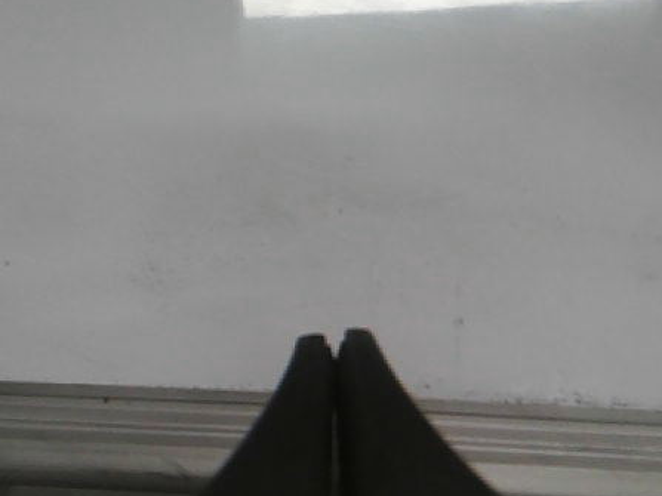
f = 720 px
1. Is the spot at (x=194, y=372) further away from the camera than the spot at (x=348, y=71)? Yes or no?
No
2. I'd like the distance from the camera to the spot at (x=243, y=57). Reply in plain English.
The spot at (x=243, y=57) appears at a camera distance of 10.2 in.
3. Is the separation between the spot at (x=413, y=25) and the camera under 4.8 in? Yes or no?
No
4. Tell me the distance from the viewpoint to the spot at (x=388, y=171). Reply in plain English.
Looking through the camera, the spot at (x=388, y=171) is about 9.5 in away.
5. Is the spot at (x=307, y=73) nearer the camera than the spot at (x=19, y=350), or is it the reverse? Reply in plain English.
Between the spot at (x=307, y=73) and the spot at (x=19, y=350), the one more in the foreground is the spot at (x=19, y=350).
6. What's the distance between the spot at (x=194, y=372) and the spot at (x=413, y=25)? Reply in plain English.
A string stretched from the spot at (x=194, y=372) to the spot at (x=413, y=25) would measure 5.7 in.
